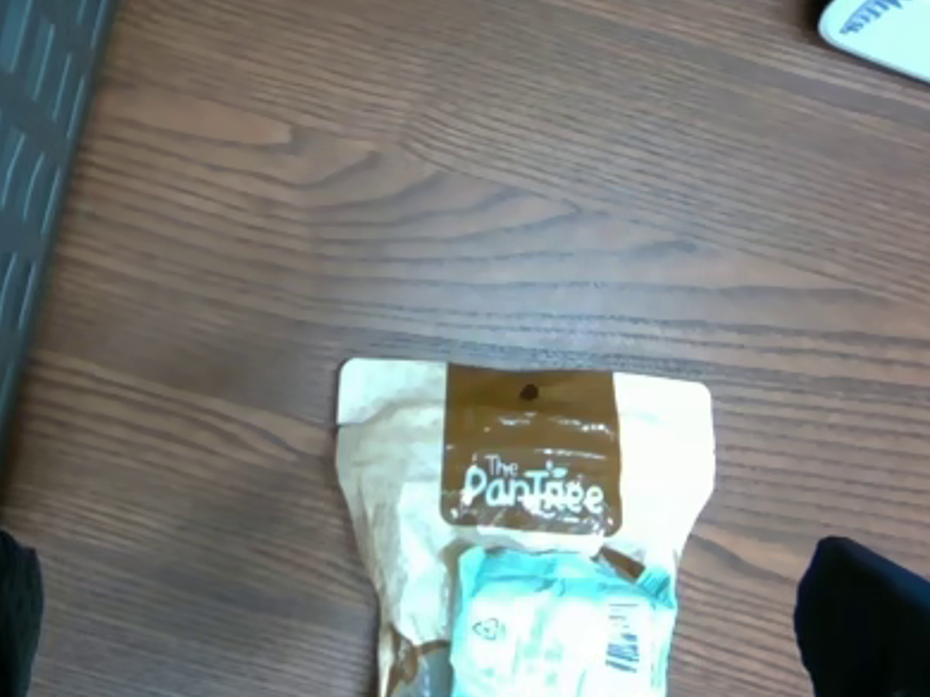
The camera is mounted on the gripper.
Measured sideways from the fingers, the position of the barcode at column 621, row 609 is 7.7 centimetres right.
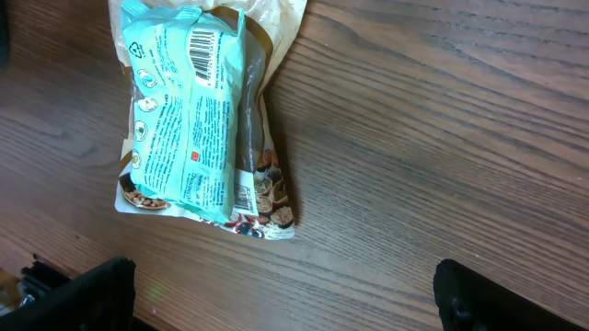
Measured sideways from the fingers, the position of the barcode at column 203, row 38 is 4.5 centimetres left.
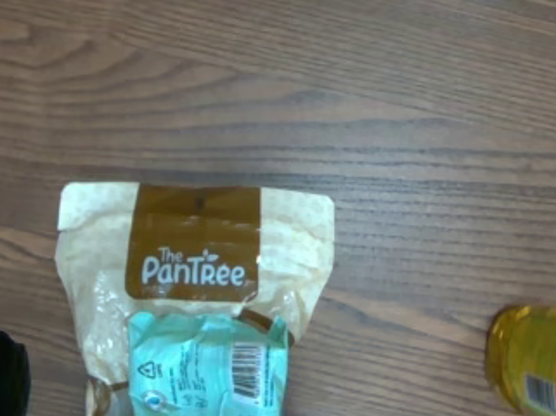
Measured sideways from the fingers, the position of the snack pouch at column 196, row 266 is 5.0 centimetres left.
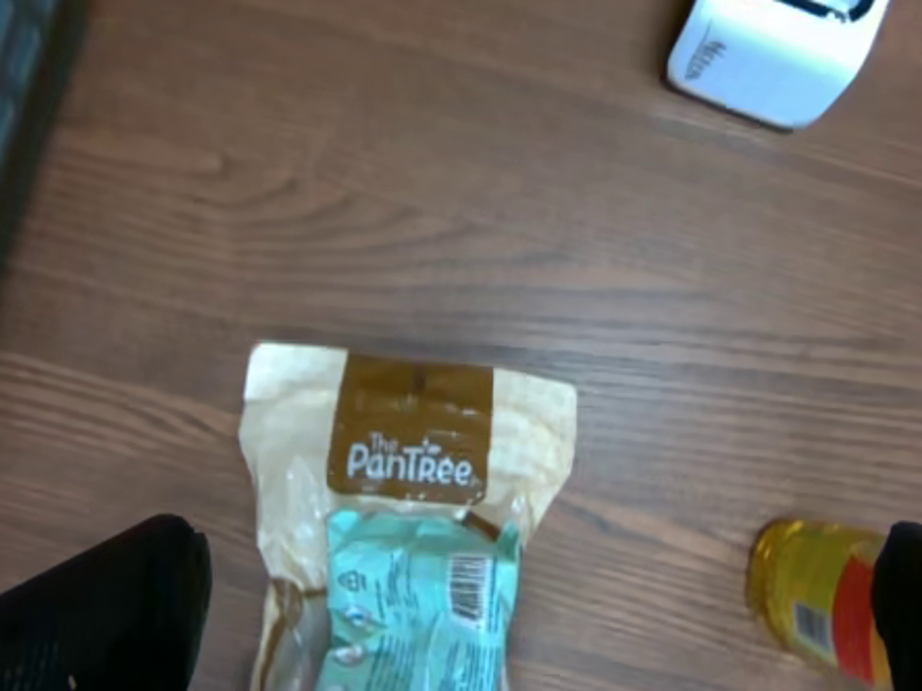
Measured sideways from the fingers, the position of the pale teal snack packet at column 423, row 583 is 4.1 centimetres left.
